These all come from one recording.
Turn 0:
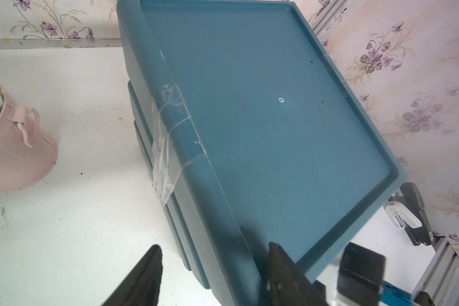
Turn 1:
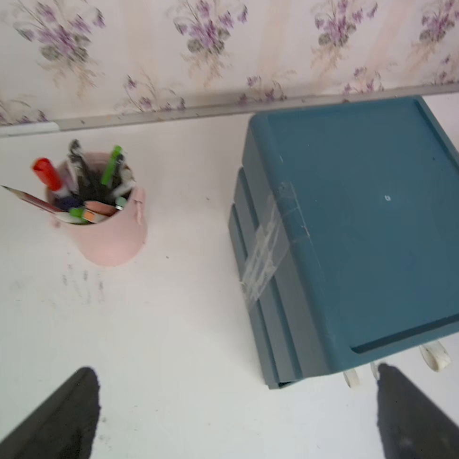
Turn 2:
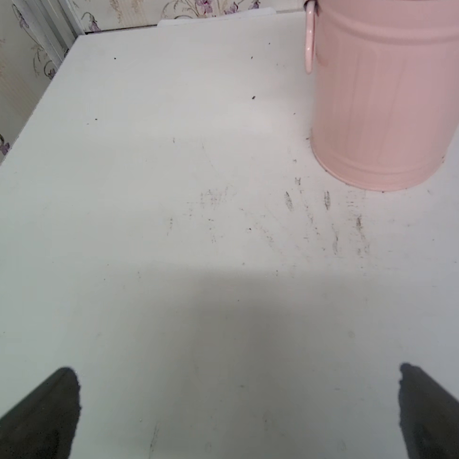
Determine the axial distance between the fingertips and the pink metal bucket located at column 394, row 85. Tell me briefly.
Roughly 3.8 inches ahead of the tips.

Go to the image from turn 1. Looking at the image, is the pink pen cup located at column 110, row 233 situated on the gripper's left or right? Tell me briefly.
Left!

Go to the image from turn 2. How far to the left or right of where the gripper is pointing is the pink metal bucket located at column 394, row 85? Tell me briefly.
Approximately 2.8 inches right.

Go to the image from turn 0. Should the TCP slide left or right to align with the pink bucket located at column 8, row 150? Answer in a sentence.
For the pink bucket located at column 8, row 150, it's left.

